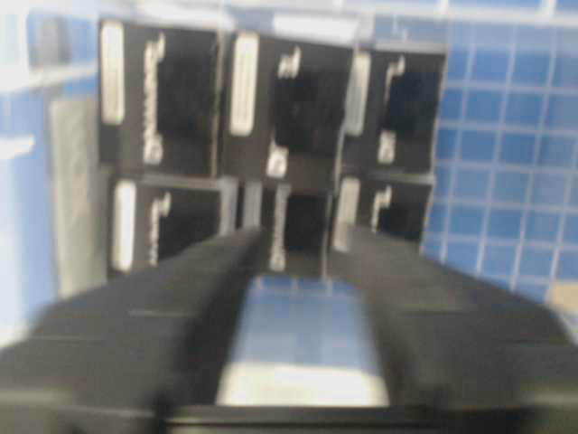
Work out how far the spot at pixel (391, 156) is from the camera's viewpoint. (Unit: millimetres) Digits only.
Answer:
292
depth from camera for the spot at pixel (395, 125)
(Unit: millimetres) Digits only.
Answer:
288
please estimate depth for the spot at pixel (465, 14)
(Unit: millimetres) Digits only.
Answer:
176
Say how far the spot at pixel (56, 227) is from the spot at pixel (391, 156). (Unit: millimetres) Digits only.
Answer:
160
is the spot at pixel (302, 74) closer than 100 millimeters to the camera
(yes/no)
Answer:
No.
Compute the norm of the vector from the spot at pixel (465, 14) to the spot at pixel (302, 74). (Unit: millimetres) Digits only.
Answer:
72
